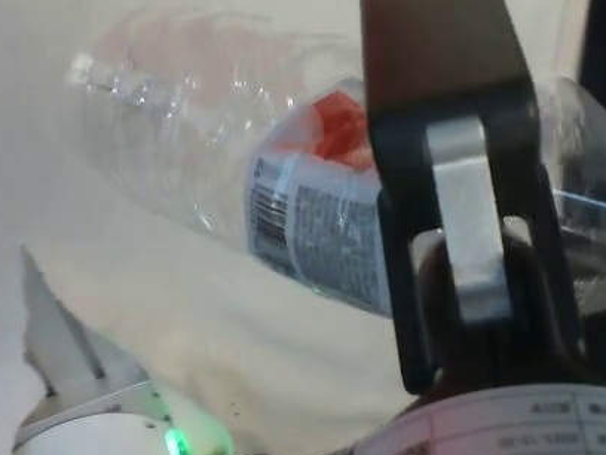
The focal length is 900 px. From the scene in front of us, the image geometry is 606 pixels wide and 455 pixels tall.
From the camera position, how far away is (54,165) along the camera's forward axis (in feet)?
1.914

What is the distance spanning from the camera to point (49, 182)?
23.25 inches

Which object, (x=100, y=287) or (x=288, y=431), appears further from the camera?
(x=288, y=431)

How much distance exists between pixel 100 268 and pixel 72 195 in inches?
2.84

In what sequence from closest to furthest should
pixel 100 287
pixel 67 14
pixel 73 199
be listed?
pixel 67 14 → pixel 73 199 → pixel 100 287

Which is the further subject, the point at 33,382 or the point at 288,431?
the point at 288,431

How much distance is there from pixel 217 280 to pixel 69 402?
6.18 inches

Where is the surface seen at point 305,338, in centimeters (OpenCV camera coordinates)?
(0.2, 9.8, 79.3)

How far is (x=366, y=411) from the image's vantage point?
0.908 metres

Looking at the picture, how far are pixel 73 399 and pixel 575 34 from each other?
1.568 feet

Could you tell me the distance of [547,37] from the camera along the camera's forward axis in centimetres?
65.7

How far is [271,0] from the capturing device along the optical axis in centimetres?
56.0

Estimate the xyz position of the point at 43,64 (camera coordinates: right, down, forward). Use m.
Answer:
(-0.149, -0.094, 0.536)

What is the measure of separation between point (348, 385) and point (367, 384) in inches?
0.93

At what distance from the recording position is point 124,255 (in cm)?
65.4

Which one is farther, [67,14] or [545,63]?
[545,63]

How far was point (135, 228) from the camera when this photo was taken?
641 mm

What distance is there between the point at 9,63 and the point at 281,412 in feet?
1.471

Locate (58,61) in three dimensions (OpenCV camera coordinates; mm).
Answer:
(-141, -96, 538)

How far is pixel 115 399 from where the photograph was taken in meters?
0.736

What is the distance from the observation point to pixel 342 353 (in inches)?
32.59

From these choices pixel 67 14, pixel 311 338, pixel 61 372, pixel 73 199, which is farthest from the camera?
pixel 311 338

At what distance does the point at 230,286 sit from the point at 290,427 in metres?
0.225
